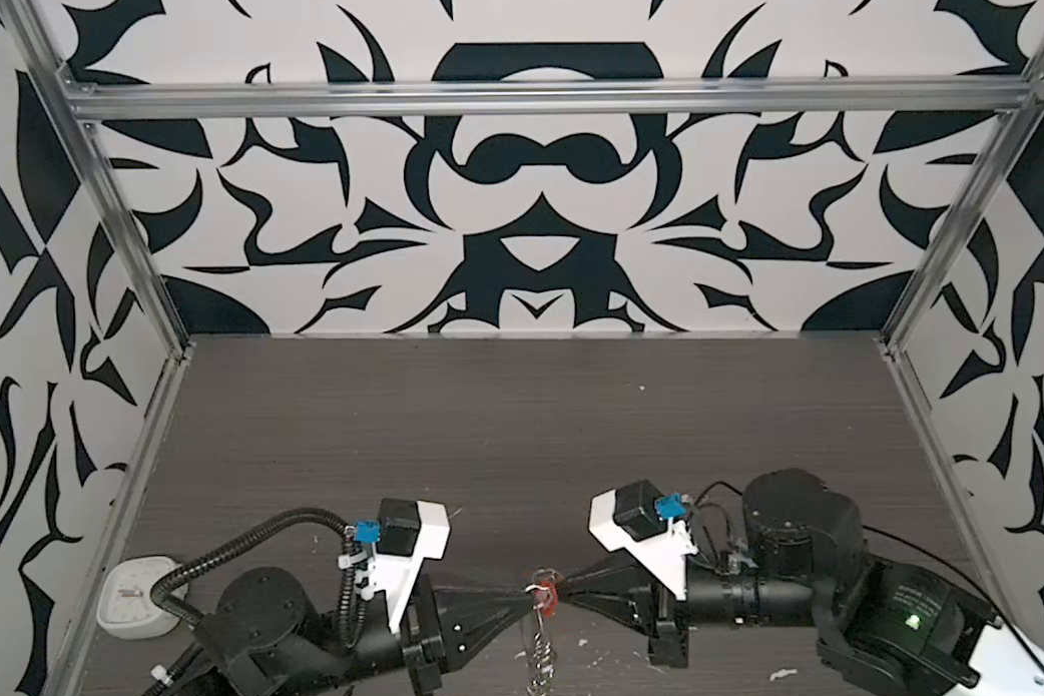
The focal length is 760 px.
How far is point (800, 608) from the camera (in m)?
0.527
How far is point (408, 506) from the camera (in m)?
0.529
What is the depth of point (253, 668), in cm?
49.3
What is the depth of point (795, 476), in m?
0.506
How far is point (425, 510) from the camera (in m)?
0.541
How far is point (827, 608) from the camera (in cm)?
49.8
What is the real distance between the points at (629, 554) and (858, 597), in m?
0.158
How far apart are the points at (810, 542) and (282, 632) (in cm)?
33.9
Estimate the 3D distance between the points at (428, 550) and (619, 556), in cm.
15.2
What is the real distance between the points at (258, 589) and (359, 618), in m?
0.084
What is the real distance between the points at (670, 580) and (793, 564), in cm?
8.9
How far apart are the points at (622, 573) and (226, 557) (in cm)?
28.5
